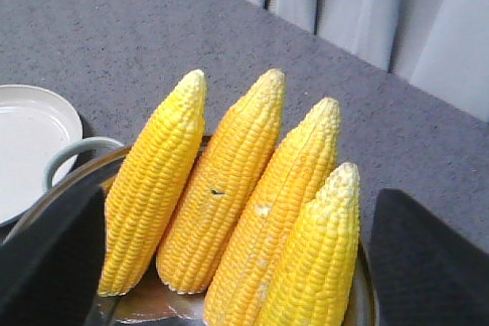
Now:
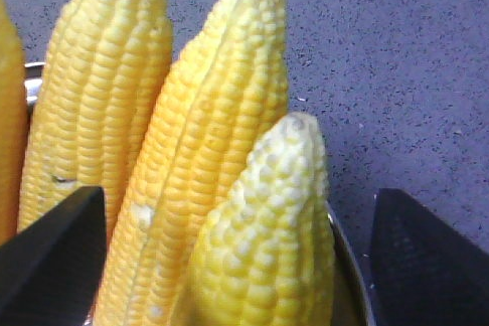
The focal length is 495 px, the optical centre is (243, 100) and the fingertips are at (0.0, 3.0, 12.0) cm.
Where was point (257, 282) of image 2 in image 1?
[331, 228]
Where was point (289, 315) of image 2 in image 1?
[342, 244]
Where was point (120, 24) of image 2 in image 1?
[263, 118]
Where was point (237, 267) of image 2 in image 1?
[323, 222]
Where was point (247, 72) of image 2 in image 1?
[322, 145]
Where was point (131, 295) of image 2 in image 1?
[250, 253]
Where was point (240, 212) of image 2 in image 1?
[324, 200]
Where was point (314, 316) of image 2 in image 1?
[351, 249]
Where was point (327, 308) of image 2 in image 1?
[355, 251]
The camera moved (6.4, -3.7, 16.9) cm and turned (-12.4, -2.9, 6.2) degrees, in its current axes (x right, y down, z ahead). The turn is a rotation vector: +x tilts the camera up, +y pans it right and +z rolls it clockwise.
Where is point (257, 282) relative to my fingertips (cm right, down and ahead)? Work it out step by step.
Match in image 1: (331, 228)
Lens distortion: small
With the camera's turn undone = (331, 228) rotated by (12.4, 2.9, -6.2) degrees = (362, 108)
Disparity in y = 108 - 282 = -174 px
Pixels from centre = 108 - 100 = 8 px
Depth = (focal length * move down - pixels from centre * move ahead) / disparity = (495 * (-3.7) - 8 * 16.9) / (-174) = (-1831.5 - 135.2) / (-174) = -1966.7 / (-174) = 11.3 cm
Right of the camera = (x - centre x) * depth / focal length = (257 - 243) * 11.3 / 495 = 0.3 cm
Down from the camera = (y - centre y) * depth / focal length = (282 - 100) * 11.3 / 495 = 4.2 cm
Offset = (right, down, depth) - fingertips = (0.3, 4.2, 11.3) - (0.0, 3.0, 12.0) = (0.3, 1.2, -0.7) cm
Between the fingers? yes
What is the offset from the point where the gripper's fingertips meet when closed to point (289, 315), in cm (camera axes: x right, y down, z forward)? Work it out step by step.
Match in image 1: (342, 244)
Lens distortion: small
With the camera's turn undone = (342, 244) rotated by (12.4, 2.9, -6.2) degrees = (373, 122)
Disparity in y = 122 - 315 = -193 px
Pixels from centre = 122 - 100 = 22 px
Depth = (focal length * move down - pixels from centre * move ahead) / disparity = (495 * (-3.7) - 22 * 16.9) / (-193) = (-1831.5 - 371.8) / (-193) = -2203.3 / (-193) = 11.4 cm
Right of the camera = (x - centre x) * depth / focal length = (289 - 243) * 11.4 / 495 = 1.1 cm
Down from the camera = (y - centre y) * depth / focal length = (315 - 100) * 11.4 / 495 = 5.0 cm
Offset = (right, down, depth) - fingertips = (1.1, 5.0, 11.4) - (0.0, 3.0, 12.0) = (1.1, 2.0, -0.6) cm
Between the fingers? maybe
